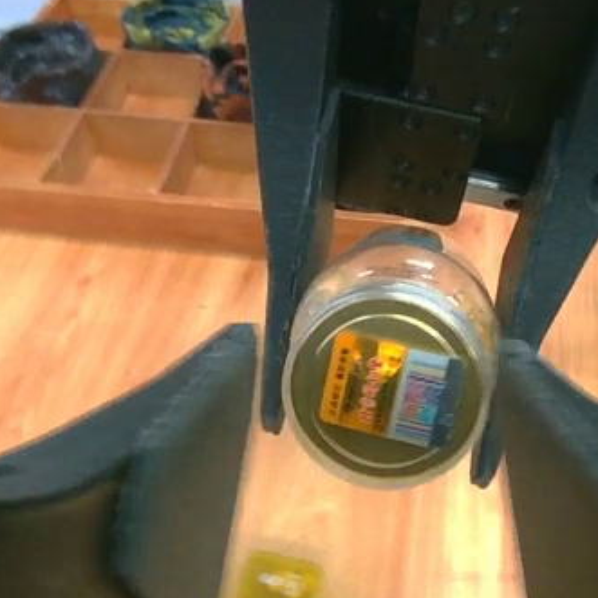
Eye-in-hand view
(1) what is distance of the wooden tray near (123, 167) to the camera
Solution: 22.2 inches
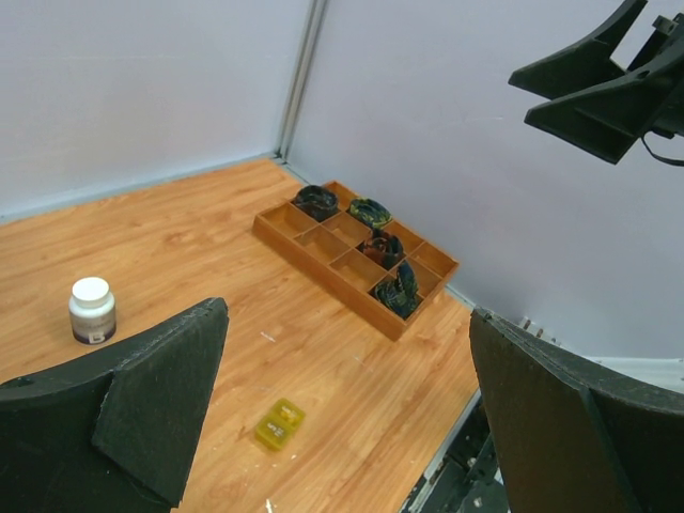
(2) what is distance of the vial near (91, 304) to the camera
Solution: 19.6 inches
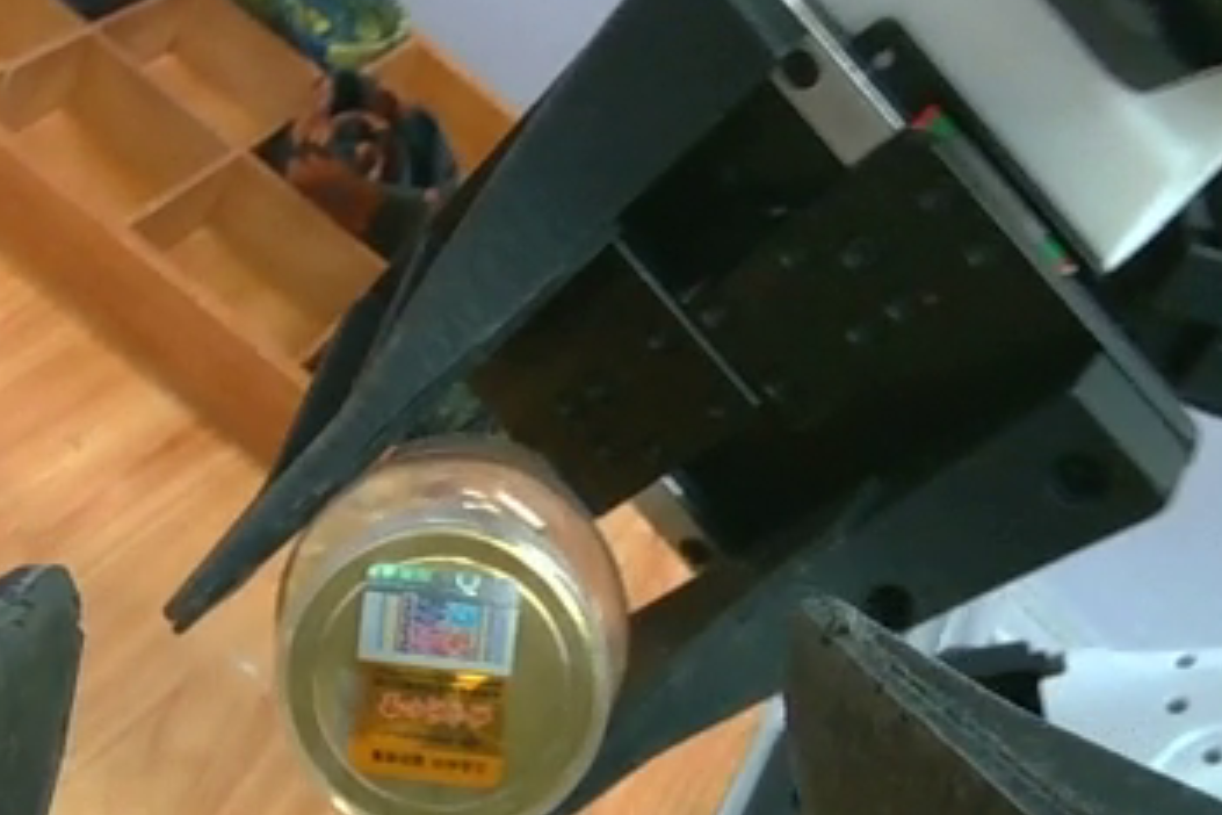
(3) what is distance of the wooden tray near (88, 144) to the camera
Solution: 23.3 inches
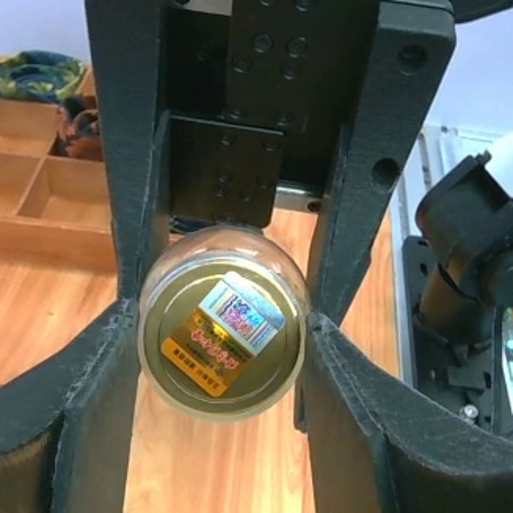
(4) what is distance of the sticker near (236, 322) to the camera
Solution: 5.6 inches
